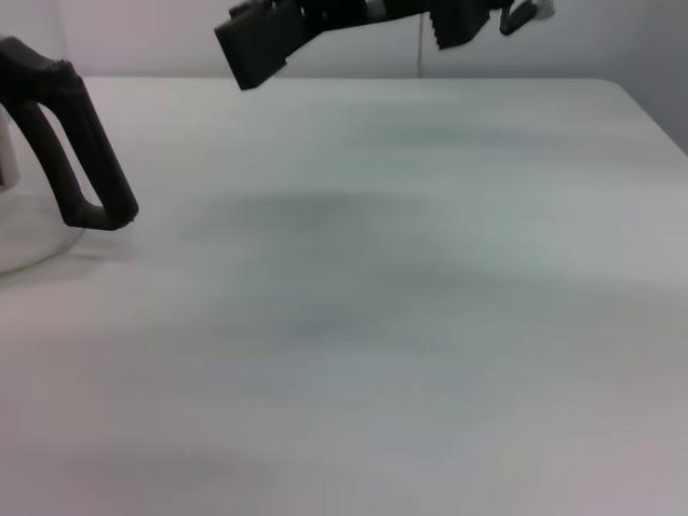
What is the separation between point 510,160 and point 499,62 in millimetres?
247

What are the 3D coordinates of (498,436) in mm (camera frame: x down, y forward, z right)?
(69, 256, 60)

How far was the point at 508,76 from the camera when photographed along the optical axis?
705mm

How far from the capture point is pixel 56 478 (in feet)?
0.79

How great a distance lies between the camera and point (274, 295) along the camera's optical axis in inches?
13.52

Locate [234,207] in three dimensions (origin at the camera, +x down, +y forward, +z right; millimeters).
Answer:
(-33, 434, -72)

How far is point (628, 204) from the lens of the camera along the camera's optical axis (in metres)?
0.43

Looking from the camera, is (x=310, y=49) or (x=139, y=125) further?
(x=310, y=49)

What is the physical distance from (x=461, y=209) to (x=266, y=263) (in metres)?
0.14

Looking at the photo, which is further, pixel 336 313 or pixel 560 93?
pixel 560 93

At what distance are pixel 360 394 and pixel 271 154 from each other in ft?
0.93

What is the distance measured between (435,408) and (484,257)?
0.13 meters

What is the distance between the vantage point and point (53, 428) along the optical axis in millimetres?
263

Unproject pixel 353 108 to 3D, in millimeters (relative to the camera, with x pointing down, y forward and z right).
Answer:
(-139, 612, 9)

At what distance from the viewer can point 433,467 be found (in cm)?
24.2

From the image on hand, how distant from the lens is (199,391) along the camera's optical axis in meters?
0.28

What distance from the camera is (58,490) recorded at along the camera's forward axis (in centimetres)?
23.6

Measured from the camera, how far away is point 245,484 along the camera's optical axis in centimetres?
23.7

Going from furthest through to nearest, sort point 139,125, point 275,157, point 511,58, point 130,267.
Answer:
point 511,58
point 139,125
point 275,157
point 130,267

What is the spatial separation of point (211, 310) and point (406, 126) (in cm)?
29.6

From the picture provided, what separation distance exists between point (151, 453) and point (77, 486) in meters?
0.03

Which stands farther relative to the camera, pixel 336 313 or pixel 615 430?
pixel 336 313

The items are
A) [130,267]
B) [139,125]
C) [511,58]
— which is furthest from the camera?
[511,58]
